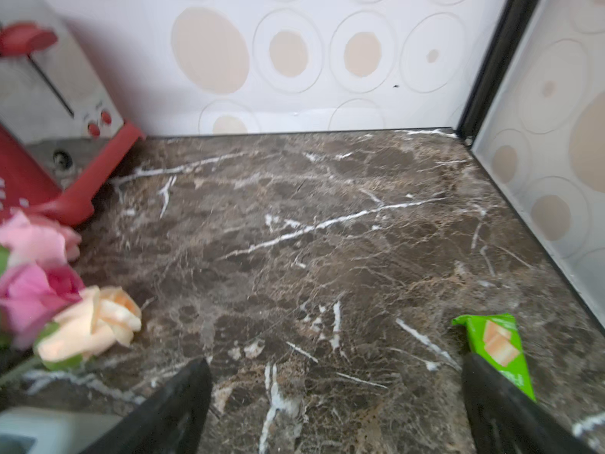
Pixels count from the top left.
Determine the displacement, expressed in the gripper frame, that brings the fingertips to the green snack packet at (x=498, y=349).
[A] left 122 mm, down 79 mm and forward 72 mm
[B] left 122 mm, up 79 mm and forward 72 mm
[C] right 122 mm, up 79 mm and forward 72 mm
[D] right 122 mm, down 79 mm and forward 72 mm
D
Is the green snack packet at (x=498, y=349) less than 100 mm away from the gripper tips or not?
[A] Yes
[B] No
B
